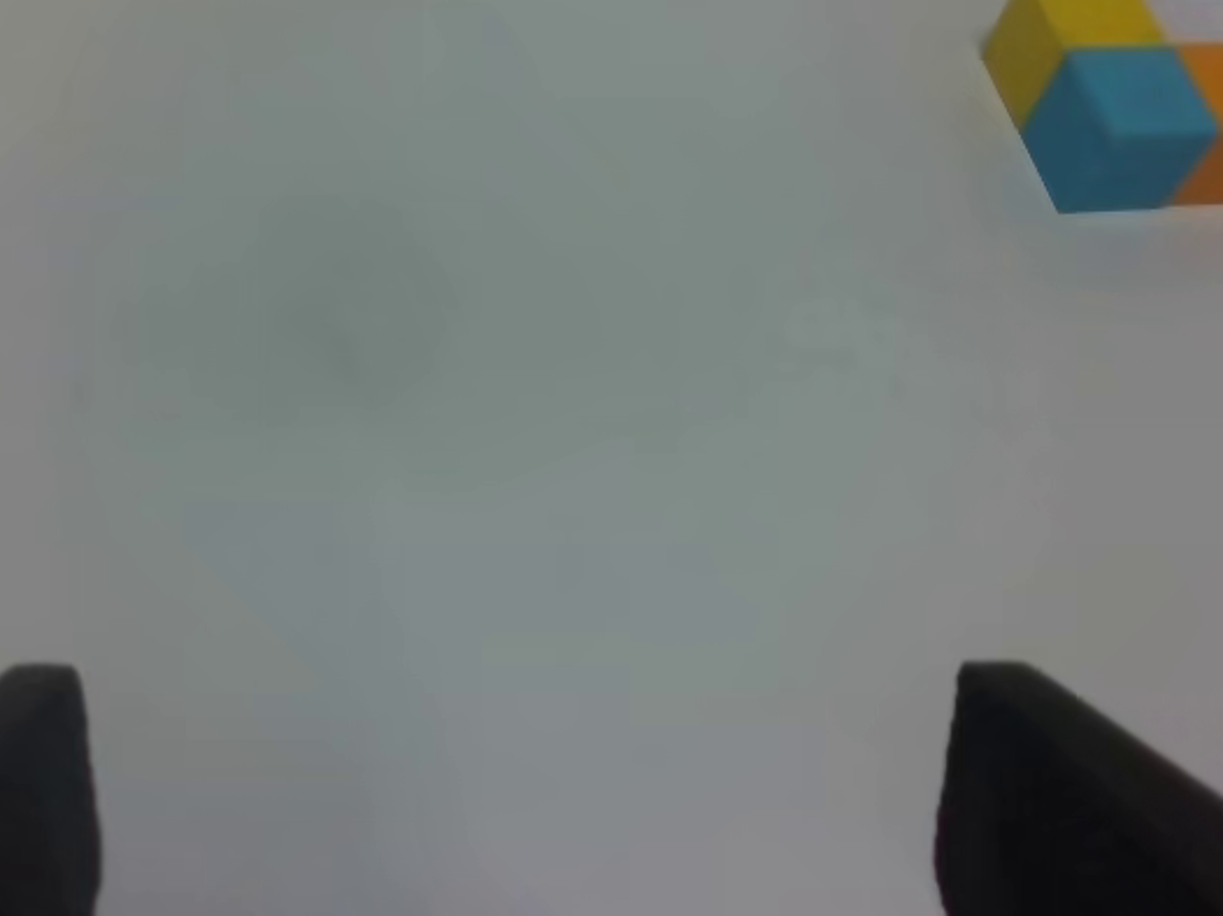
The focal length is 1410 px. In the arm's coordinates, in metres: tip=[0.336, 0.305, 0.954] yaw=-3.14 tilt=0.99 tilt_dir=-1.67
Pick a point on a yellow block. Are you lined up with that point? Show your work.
Yellow block: pixel (1063, 10)
Spot straight below the gripper: below the picture
Error right in the picture ≈ 0.226 m
Error up in the picture ≈ 0.323 m
Picture right, in the arm's axes = (cos(yaw), sin(yaw)) = (cos(-3.14), sin(-3.14)) = (-1.000, -0.002)
Picture up, in the arm's axes = (-sin(yaw), cos(yaw)) = (0.002, -1.000)
Move = error right × picture right + error up × picture up = 0.226 × (-1.000, -0.002) + 0.323 × (0.002, -1.000) = (-0.225, -0.323) m
Goal = tip + move = (0.336, 0.305) + (-0.225, -0.323) = (0.111, -0.018) m
Length of the move = √((-0.225)² + (-0.323)²) = 0.394 m
Lined up (within 0.02 m)? 0.394 ≥ 0.02, so no
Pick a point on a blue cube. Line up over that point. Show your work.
Blue cube: pixel (1119, 126)
Spot straight below the gripper: below the picture
Error right in the picture ≈ 0.229 m
Error up in the picture ≈ 0.268 m
Picture right, in the arm's axes = (cos(yaw), sin(yaw)) = (cos(-3.14), sin(-3.14)) = (-1.000, -0.002)
Picture up, in the arm's axes = (-sin(yaw), cos(yaw)) = (0.002, -1.000)
Move = error right × picture right + error up × picture up = 0.229 × (-1.000, -0.002) + 0.268 × (0.002, -1.000) = (-0.228, -0.268) m
Goal = tip + move = (0.336, 0.305) + (-0.228, -0.268) = (0.108, 0.037) m
Length of the move = √((-0.228)² + (-0.268)²) = 0.352 m
Already lined up (within 0.02 m)? 0.352 ≥ 0.02, so no
